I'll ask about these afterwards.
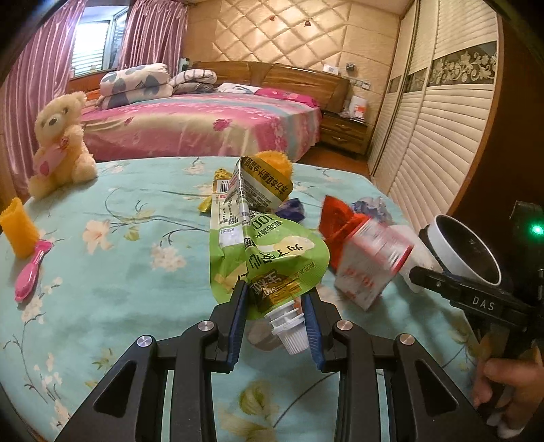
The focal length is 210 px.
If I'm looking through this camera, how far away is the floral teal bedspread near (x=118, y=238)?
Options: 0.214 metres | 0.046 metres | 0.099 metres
0.214 metres
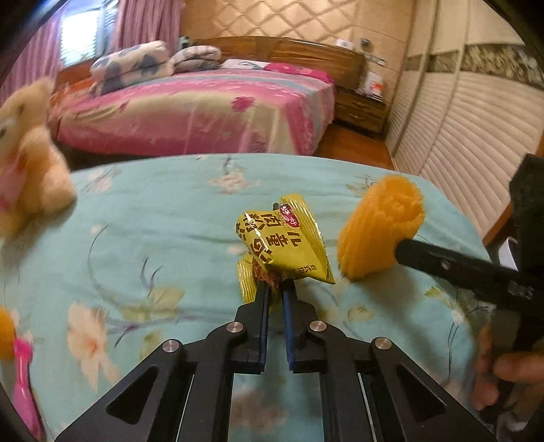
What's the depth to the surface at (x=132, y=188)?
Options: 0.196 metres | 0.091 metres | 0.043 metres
0.196 metres
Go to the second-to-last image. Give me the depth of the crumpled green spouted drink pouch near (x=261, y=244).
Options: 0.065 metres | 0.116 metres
0.116 metres
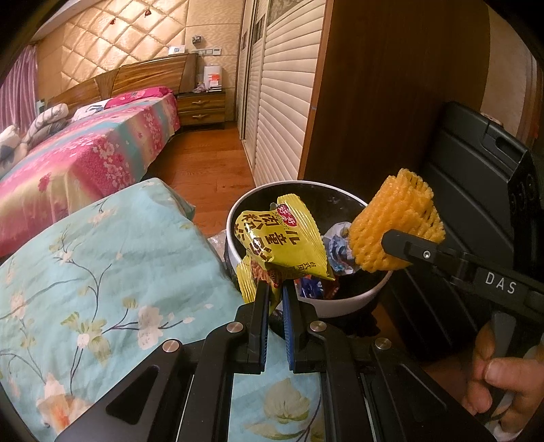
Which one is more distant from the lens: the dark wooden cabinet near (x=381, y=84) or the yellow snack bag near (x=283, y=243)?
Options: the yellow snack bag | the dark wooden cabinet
the dark wooden cabinet
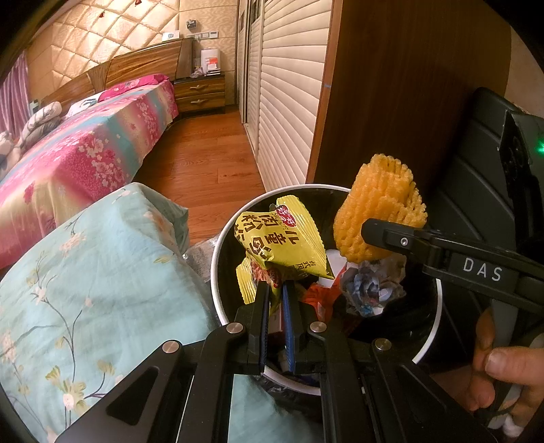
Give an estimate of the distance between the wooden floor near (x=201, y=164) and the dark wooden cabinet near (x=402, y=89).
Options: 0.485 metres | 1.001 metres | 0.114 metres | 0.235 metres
1.001 metres
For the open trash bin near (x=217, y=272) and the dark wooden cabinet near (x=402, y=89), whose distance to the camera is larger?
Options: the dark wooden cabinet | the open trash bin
the dark wooden cabinet
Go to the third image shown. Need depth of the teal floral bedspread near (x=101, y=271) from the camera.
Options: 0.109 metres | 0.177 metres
0.177 metres
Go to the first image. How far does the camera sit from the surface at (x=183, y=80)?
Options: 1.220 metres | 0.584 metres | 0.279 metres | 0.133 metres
1.220 metres
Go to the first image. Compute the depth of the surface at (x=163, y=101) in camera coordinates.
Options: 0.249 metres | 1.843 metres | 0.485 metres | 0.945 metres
0.945 metres
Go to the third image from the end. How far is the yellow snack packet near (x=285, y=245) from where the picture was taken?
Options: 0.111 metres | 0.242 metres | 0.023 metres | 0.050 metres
0.111 metres
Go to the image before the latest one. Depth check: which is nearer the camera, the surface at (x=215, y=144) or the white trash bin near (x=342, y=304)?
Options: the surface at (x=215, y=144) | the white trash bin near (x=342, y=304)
the white trash bin near (x=342, y=304)
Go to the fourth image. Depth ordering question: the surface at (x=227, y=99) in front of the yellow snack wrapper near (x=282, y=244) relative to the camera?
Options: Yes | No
No
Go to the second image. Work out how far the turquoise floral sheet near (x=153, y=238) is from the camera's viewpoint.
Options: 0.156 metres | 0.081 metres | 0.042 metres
0.156 metres
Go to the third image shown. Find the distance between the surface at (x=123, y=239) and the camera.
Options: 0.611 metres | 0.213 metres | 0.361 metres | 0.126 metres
0.213 metres
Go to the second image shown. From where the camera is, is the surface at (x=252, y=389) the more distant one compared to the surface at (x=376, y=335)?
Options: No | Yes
No
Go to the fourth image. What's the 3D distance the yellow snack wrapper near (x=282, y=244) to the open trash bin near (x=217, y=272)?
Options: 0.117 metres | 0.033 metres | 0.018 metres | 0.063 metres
0.063 metres
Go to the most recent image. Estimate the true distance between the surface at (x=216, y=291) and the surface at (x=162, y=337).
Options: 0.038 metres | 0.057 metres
0.057 metres
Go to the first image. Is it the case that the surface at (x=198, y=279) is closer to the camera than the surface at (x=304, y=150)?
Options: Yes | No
Yes
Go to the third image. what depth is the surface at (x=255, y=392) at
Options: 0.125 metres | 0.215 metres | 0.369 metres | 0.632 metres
0.125 metres
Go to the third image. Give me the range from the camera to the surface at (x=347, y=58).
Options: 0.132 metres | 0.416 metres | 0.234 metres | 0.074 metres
0.234 metres
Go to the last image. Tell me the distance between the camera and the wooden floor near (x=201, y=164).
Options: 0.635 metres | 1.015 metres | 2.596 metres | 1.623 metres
1.015 metres
